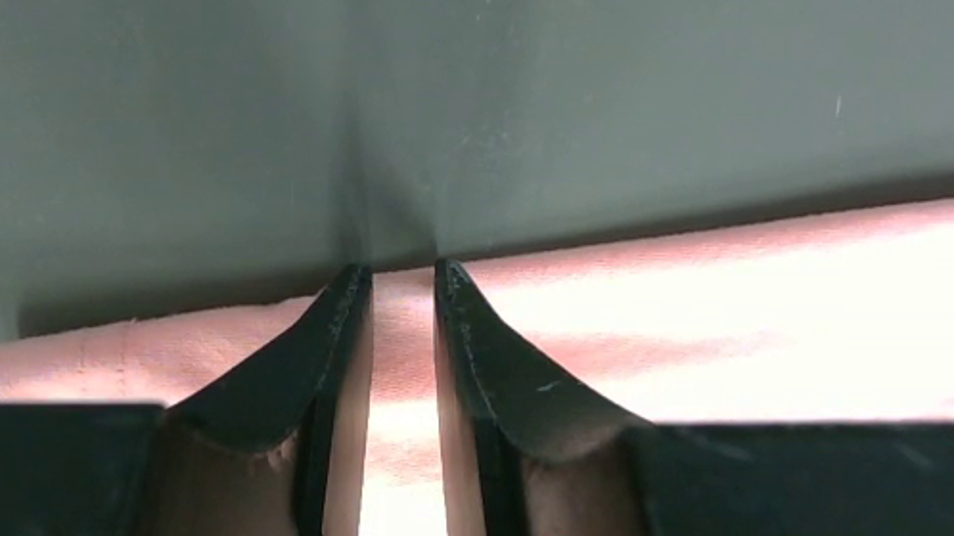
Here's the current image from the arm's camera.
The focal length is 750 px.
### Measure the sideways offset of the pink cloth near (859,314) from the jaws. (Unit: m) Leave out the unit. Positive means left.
-0.109

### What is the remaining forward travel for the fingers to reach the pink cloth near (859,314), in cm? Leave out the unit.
0.9

